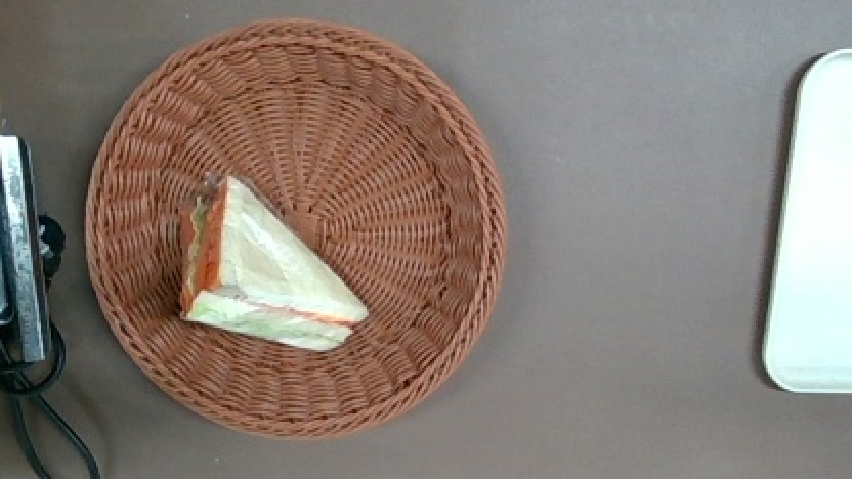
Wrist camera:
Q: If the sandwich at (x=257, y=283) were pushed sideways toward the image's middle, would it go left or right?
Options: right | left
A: right
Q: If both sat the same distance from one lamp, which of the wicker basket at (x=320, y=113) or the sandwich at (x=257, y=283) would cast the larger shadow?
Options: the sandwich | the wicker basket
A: the wicker basket
